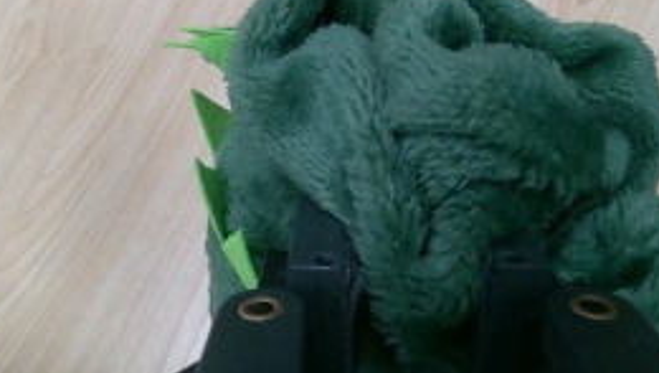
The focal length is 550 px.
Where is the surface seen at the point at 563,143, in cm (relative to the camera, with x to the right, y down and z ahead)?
(3.5, -0.7, 8.2)

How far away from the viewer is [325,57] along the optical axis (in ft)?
0.270

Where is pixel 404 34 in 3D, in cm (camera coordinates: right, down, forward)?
(1.1, -2.3, 8.2)

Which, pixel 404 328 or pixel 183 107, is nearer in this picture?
pixel 404 328

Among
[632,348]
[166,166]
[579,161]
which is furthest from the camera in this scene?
[166,166]

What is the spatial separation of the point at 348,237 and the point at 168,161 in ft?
0.725

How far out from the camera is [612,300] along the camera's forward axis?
0.233 ft

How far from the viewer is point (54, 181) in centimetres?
29.1

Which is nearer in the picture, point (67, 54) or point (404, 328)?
point (404, 328)

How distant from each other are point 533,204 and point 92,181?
0.256 m

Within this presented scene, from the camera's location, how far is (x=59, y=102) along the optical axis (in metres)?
0.299

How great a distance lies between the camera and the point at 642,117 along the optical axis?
0.095 metres

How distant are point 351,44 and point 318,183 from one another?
0.022 m

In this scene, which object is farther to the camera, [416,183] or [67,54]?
[67,54]

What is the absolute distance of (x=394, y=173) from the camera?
0.261 ft

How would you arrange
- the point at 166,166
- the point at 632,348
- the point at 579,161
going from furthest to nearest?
the point at 166,166 > the point at 579,161 > the point at 632,348

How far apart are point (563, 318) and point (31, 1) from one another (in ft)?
1.101

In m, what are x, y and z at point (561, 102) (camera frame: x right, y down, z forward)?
(0.035, -0.012, 0.081)

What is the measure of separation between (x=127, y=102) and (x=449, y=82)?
0.252 m

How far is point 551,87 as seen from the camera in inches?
3.15

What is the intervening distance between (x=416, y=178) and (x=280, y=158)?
22mm

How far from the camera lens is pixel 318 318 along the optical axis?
7.6 centimetres

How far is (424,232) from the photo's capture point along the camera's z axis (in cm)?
8.2
